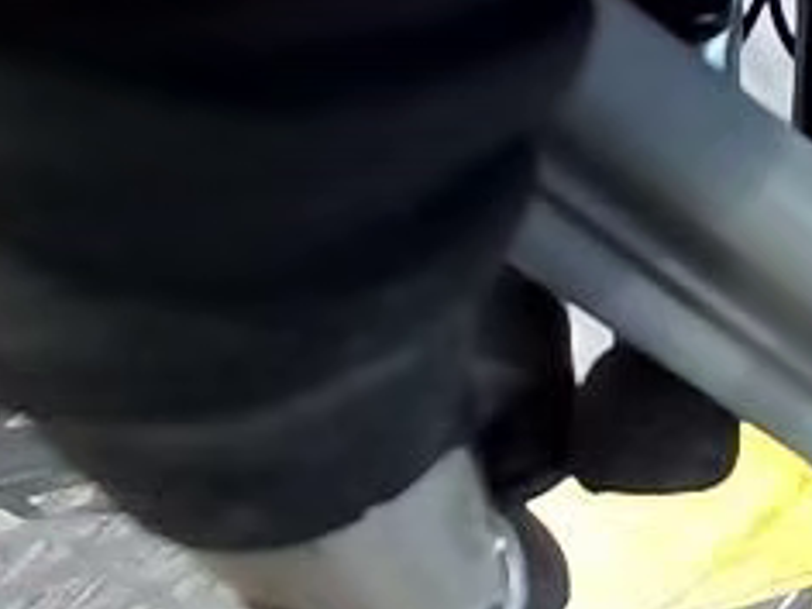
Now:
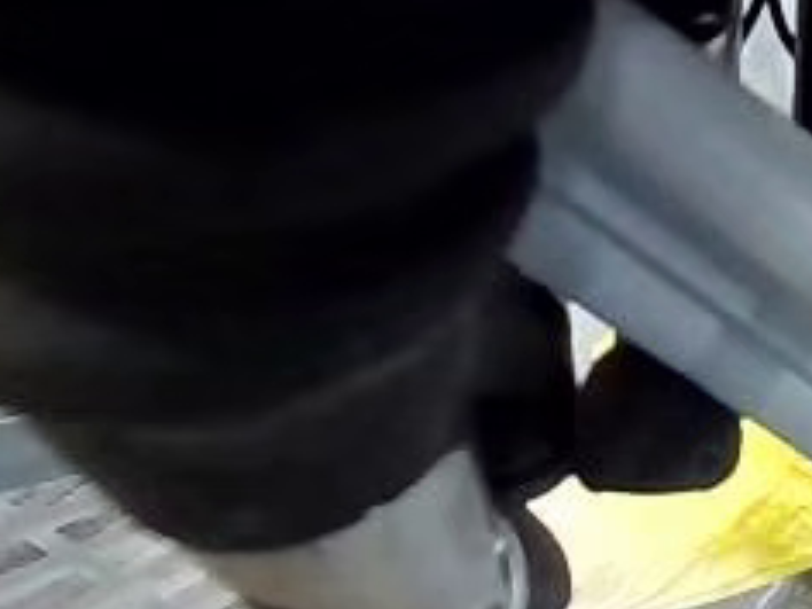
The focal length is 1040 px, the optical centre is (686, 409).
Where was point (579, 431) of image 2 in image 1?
on the gripper
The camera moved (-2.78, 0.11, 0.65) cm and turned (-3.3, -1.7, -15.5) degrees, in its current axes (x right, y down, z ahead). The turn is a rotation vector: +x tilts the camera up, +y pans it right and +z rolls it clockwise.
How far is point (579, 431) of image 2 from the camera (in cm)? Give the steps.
Same point in image 1: it moves with the camera, so can't triangulate
Depth ~ 11.4 cm
